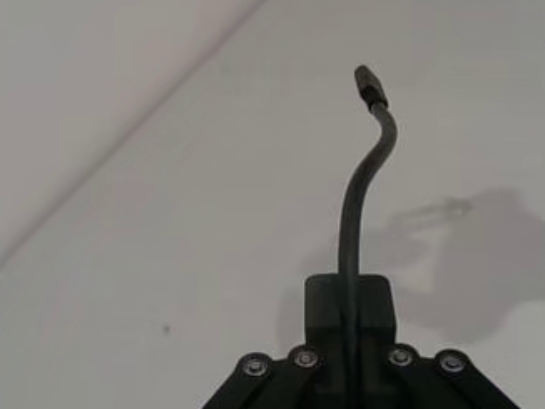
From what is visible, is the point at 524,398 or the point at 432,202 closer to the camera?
the point at 524,398

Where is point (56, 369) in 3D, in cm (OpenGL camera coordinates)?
(-11.8, -9.1, -36.3)

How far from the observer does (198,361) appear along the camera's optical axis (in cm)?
34.2

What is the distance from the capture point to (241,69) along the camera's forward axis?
55.7 centimetres

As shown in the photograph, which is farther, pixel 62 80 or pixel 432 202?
pixel 62 80

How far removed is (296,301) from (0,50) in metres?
0.28

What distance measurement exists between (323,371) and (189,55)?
0.51 m

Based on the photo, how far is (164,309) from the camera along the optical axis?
0.37 m

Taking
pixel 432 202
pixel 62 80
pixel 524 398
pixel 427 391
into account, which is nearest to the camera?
pixel 427 391

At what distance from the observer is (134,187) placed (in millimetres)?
466

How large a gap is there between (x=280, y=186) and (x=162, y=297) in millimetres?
104

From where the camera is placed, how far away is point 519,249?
334 millimetres

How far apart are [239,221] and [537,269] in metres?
0.18

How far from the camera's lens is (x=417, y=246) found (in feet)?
1.16

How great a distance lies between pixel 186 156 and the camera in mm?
478

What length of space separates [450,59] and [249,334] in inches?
10.22

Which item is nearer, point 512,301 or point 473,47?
point 512,301

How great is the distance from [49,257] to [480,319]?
0.901ft

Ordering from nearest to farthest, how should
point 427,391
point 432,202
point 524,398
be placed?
point 427,391 → point 524,398 → point 432,202

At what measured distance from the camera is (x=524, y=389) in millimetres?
279

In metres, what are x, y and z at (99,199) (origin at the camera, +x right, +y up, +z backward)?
(-0.119, 0.003, -0.468)

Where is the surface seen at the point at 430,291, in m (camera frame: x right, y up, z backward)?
(0.081, -0.045, -0.331)

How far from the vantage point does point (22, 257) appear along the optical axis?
0.44 m
